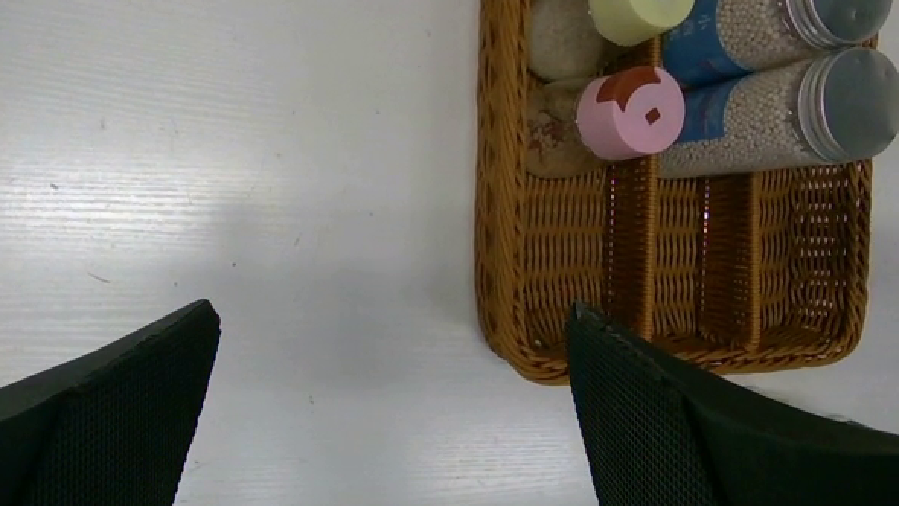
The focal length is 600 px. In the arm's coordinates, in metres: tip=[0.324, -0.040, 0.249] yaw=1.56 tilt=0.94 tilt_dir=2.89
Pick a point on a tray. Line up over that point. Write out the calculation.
Tray: at (503, 176)
Going straight down, the gripper lands at: (289, 274)
Error right in the image ≈ 0.116 m
Error up in the image ≈ 0.059 m
Image right, in the arm's axes = (cos(yaw), sin(yaw)) = (cos(1.56), sin(1.56)) = (0.011, 1.000)
Image up, in the arm's axes = (-sin(yaw), cos(yaw)) = (-1.000, 0.011)
Move = error right × image right + error up × image up = 0.116 × (0.011, 1.000) + 0.059 × (-1.000, 0.011) = (-0.058, 0.117) m
New position = tip + move = (0.324, -0.040) + (-0.058, 0.117) = (0.266, 0.077) m
Length of the move = √((-0.058)² + 0.117²) = 0.131 m
Lined up before the move (within 0.02 m)? 0.131 ≥ 0.02, so no
